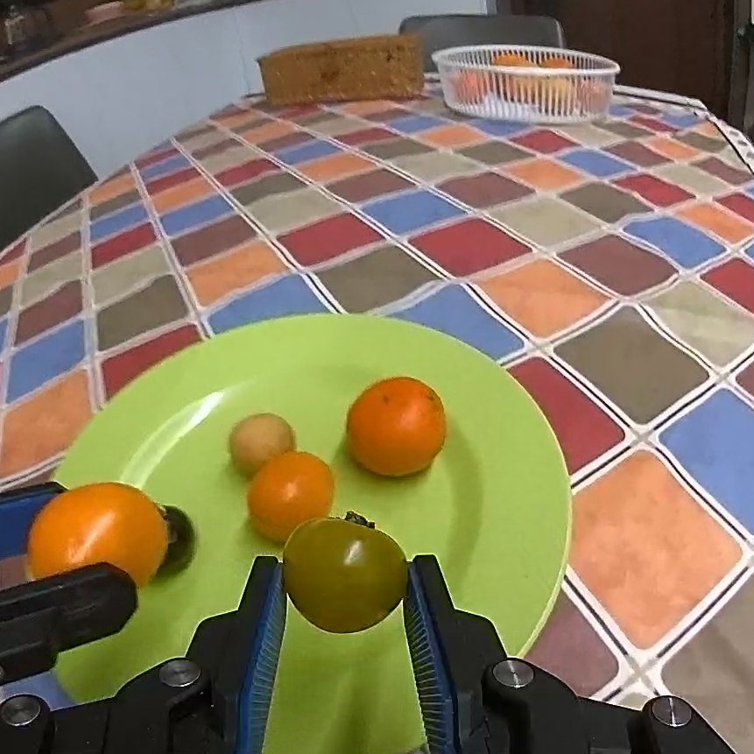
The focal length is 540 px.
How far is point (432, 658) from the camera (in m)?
0.085
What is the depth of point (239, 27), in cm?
154.1
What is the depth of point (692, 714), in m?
0.063
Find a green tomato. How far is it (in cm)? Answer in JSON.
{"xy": [344, 574], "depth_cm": 10.9}
